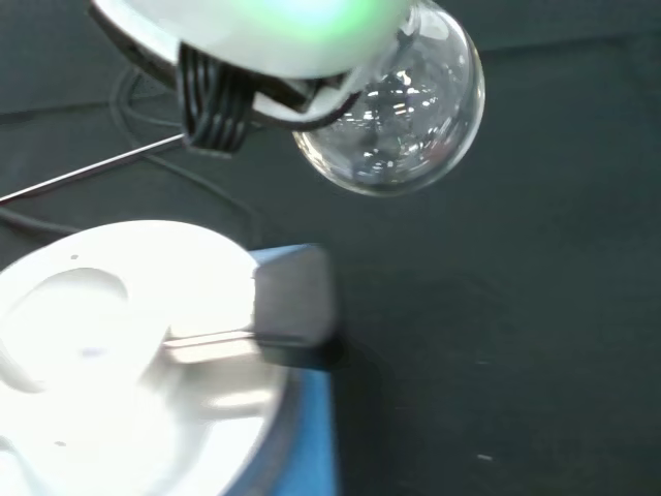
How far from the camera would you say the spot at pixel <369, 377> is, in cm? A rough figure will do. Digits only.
32
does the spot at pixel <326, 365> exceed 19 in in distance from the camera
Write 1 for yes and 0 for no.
0
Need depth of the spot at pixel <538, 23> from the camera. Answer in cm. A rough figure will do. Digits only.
48
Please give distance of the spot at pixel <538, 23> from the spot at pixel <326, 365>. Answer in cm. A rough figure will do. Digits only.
38
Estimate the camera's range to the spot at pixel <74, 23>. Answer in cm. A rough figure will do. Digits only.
57
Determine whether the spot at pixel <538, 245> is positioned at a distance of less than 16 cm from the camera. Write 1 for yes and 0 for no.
0
